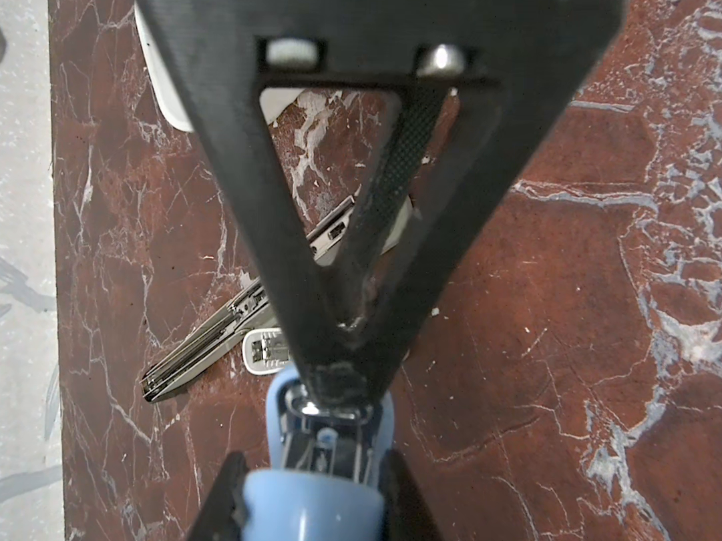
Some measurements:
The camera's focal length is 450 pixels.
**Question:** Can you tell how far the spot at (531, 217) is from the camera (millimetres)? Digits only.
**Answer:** 232

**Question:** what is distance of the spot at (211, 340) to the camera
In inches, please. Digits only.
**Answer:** 13.4

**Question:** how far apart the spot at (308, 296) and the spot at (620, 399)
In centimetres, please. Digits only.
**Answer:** 18.9

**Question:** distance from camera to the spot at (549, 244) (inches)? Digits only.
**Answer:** 9.0

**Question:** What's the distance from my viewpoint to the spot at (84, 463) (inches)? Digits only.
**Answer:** 20.4

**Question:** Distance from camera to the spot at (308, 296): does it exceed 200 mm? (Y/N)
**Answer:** N

